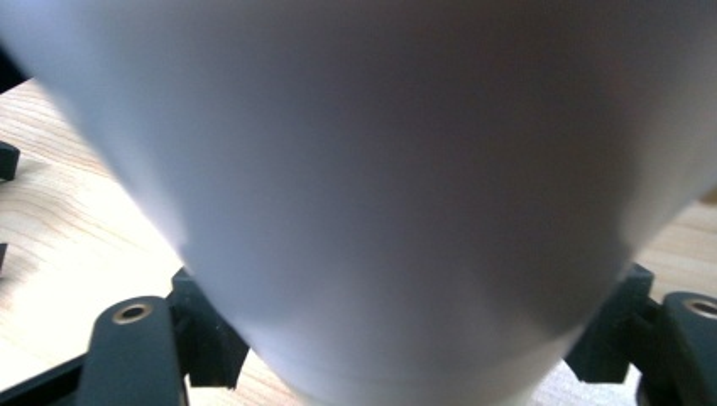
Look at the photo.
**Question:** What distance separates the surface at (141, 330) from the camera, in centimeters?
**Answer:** Estimated at 6.2 centimeters.

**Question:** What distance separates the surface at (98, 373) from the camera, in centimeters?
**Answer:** Estimated at 5.4 centimeters.

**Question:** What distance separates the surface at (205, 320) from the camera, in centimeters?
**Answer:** Estimated at 7.3 centimeters.

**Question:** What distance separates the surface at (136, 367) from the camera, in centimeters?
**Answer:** Estimated at 5.5 centimeters.

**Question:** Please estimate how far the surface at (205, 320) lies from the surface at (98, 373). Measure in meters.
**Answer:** approx 0.021 meters

